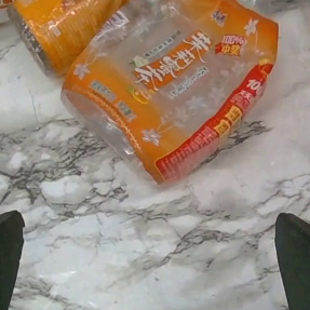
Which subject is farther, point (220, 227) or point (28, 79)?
point (28, 79)

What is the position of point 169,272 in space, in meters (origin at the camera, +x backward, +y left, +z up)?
(-0.306, -0.011, -0.086)

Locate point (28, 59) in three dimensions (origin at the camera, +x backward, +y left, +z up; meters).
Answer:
(-0.370, 0.109, 0.082)

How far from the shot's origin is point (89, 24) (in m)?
0.318

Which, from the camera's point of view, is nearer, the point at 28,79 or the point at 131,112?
the point at 131,112

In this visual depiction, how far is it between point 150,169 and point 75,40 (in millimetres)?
119

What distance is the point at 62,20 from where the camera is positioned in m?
0.311

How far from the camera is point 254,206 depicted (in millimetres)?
315

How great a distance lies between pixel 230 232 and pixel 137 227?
0.228 ft

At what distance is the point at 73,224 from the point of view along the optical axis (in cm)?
32.4

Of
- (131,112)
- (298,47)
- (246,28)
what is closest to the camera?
(131,112)

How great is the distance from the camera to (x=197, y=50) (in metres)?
0.314

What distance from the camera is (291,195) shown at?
0.314 meters

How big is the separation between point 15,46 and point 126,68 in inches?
5.46

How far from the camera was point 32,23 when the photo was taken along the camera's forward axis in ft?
1.010

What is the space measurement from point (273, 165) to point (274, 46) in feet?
0.290

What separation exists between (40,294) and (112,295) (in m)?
0.054

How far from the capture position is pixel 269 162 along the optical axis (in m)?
0.323

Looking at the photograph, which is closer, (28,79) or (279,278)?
(279,278)

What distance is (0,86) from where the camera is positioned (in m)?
0.365

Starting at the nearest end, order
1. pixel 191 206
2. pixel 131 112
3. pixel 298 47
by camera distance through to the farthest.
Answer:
pixel 131 112 < pixel 191 206 < pixel 298 47

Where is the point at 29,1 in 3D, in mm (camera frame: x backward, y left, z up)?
(-310, 90, 110)

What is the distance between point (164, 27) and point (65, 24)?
0.073m
